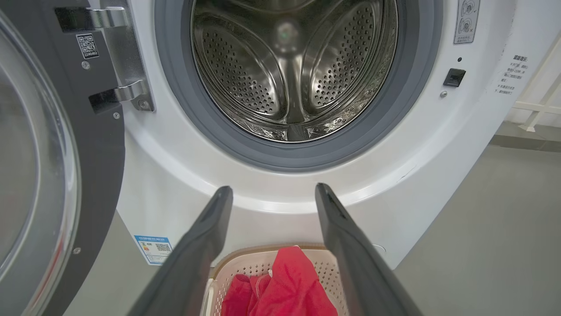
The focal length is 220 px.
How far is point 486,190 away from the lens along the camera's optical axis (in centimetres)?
80.7

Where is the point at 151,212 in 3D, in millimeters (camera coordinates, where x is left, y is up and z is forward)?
(217, -104, 365)

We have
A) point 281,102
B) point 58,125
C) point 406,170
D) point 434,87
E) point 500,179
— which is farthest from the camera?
point 500,179

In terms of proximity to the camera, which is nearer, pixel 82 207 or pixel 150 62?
pixel 82 207

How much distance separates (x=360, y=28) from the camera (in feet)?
1.716

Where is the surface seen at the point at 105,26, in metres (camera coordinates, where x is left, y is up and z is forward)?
(0.159, 0.115, 0.192)

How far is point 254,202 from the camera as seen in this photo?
0.369 metres

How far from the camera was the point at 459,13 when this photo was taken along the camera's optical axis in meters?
0.223

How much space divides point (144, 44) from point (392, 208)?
43.0 centimetres

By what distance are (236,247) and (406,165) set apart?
0.341 meters

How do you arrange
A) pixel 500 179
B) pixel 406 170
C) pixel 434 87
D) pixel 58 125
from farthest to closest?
pixel 500 179, pixel 406 170, pixel 434 87, pixel 58 125

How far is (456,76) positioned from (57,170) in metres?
0.428

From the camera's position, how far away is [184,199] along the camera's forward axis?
34.7 cm

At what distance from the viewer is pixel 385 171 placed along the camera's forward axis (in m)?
0.346

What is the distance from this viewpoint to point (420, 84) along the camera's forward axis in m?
0.270

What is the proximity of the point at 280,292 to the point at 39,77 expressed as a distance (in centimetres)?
36.5

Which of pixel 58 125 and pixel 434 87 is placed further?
pixel 434 87

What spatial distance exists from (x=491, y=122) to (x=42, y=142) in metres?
0.488

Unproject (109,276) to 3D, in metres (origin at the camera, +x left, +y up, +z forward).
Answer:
(0.368, -0.273, 0.454)

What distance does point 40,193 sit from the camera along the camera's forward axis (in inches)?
6.30

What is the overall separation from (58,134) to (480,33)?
0.427m

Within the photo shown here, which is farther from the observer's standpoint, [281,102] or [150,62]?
[281,102]

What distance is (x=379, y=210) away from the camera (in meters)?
0.375
